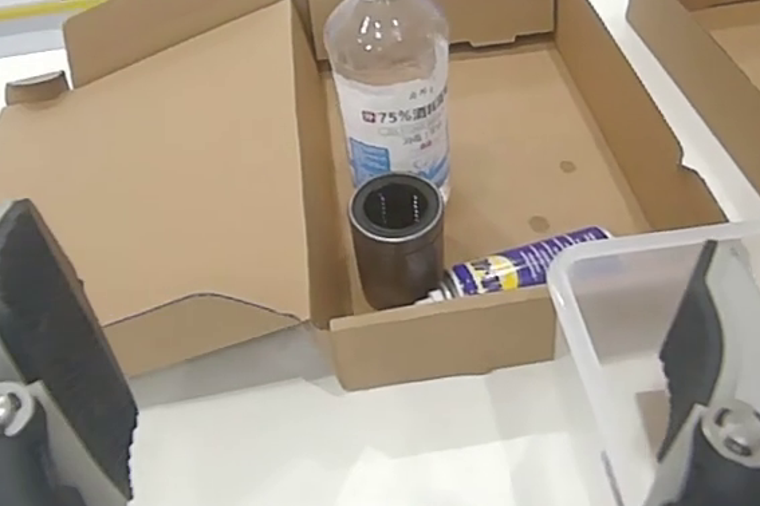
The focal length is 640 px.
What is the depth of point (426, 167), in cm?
38.1
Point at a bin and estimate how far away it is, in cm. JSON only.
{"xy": [586, 277], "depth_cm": 28.6}
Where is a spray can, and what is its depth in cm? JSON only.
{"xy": [512, 265], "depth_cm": 34.2}
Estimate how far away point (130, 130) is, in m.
0.46
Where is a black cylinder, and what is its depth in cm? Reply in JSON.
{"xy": [397, 237], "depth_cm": 32.6}
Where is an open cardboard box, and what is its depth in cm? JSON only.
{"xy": [518, 335], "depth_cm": 32.9}
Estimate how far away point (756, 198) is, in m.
0.41
